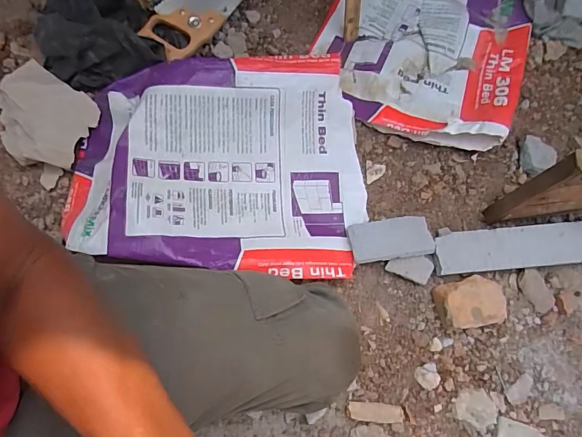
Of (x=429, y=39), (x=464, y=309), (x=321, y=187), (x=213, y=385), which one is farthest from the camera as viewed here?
(x=429, y=39)

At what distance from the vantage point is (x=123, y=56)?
756 millimetres

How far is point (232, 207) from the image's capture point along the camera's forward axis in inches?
28.82

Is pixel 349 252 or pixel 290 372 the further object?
pixel 349 252

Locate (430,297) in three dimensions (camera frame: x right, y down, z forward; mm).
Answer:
(252, 143, 740)

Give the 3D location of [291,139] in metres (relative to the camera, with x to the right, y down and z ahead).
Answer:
(0.001, -0.147, 0.767)

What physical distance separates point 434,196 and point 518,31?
1.351 ft

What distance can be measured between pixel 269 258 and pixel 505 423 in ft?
1.611

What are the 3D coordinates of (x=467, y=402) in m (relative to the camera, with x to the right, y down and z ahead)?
(0.306, 0.317, 0.710)

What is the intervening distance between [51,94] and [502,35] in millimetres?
907

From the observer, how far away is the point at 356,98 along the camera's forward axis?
2.667 ft

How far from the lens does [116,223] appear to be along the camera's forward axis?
2.129 ft

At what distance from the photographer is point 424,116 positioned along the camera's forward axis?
0.815 m

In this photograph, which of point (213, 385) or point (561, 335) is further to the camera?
point (561, 335)

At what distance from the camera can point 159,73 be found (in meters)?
0.761

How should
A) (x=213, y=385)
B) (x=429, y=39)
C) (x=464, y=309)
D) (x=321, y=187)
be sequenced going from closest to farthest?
(x=213, y=385) → (x=464, y=309) → (x=321, y=187) → (x=429, y=39)

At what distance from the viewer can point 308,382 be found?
462mm

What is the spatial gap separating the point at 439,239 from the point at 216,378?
47.8cm

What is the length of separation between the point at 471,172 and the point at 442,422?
1.531ft

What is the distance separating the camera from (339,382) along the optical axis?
47.5 cm

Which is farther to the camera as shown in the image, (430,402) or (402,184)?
(402,184)

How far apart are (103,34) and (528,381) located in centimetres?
97.4

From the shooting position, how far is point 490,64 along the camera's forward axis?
0.851 m
